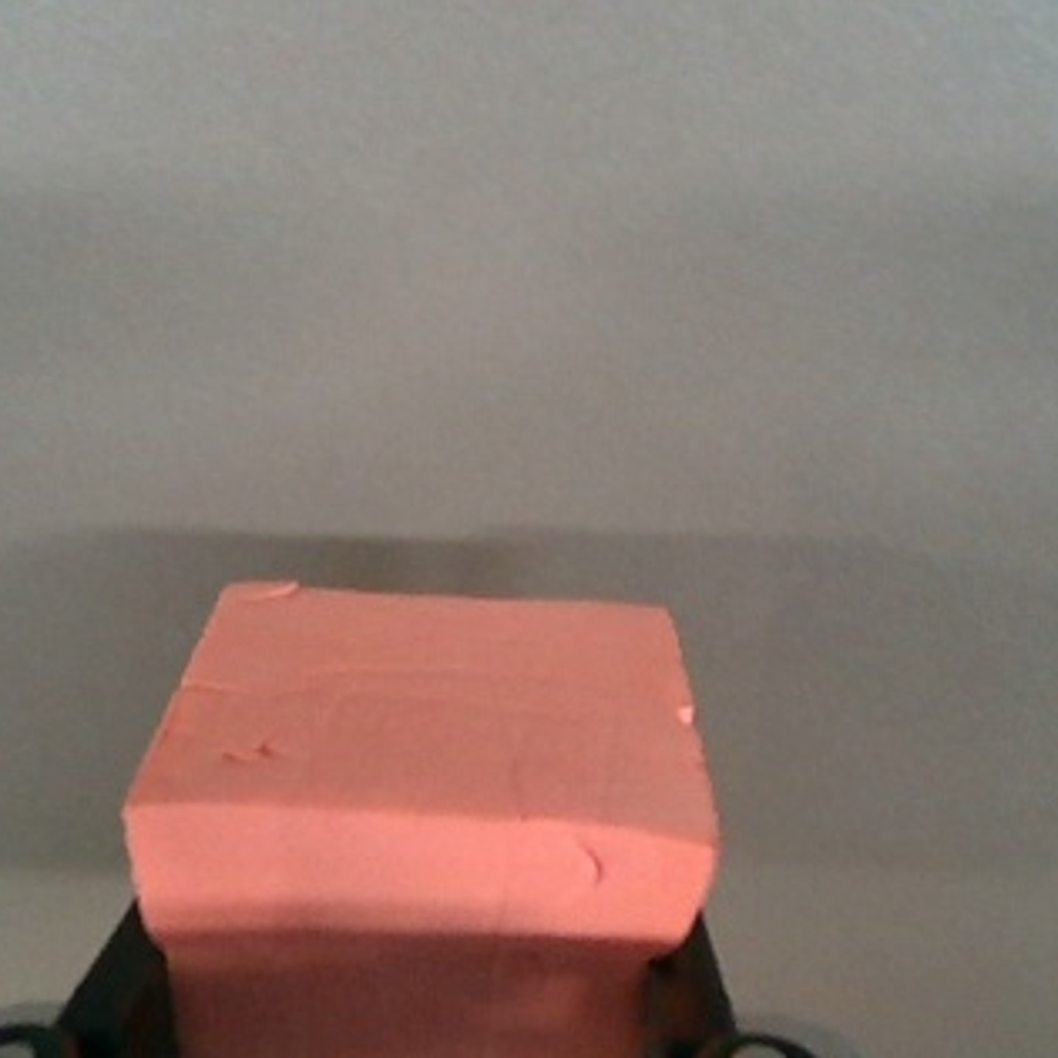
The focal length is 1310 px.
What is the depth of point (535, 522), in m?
0.235
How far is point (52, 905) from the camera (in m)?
0.261
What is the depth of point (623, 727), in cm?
14.7
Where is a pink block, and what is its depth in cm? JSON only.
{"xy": [418, 817], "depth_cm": 12.8}
